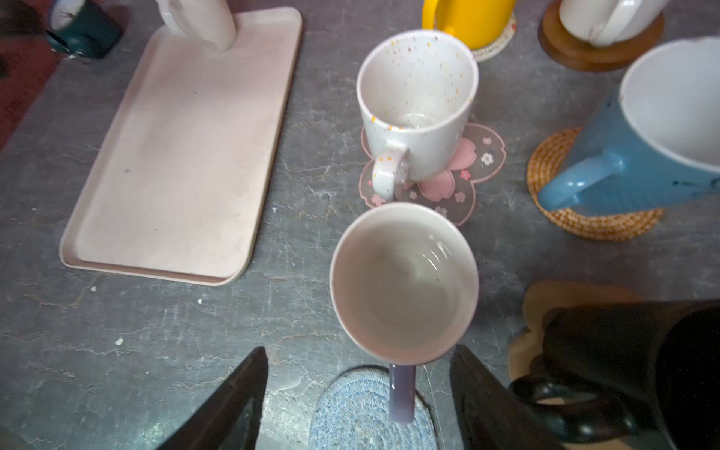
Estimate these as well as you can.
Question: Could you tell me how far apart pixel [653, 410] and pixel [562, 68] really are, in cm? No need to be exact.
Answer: 30 centimeters

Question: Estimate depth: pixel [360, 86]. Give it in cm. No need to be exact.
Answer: 20 centimeters

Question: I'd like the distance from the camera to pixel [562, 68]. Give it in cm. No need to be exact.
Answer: 28 centimeters

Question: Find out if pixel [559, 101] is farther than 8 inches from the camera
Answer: yes

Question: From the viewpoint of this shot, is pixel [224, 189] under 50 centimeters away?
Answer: yes

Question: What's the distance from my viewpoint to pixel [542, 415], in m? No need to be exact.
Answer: 0.14 meters

